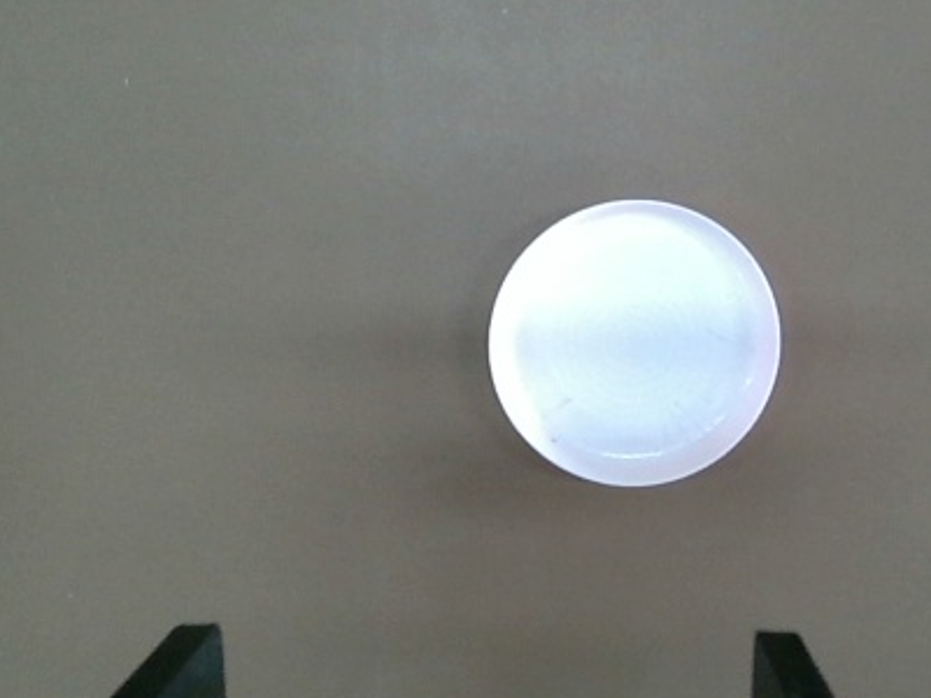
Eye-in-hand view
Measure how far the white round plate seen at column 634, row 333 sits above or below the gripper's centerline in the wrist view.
Up 5 millimeters.
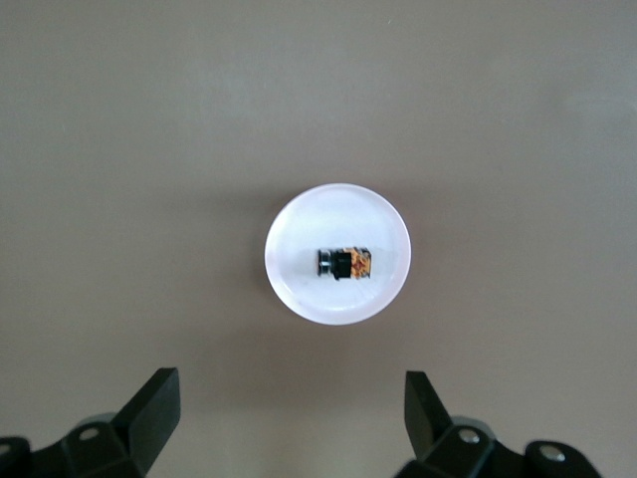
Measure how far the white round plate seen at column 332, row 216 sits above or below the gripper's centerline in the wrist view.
Up 52 millimeters.
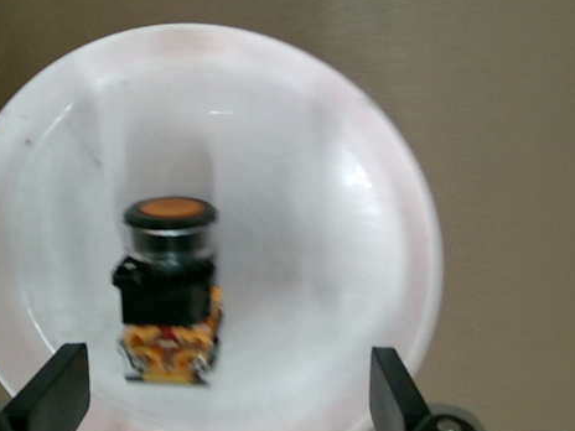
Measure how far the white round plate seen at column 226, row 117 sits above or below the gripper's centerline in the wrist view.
Up 83 millimeters.
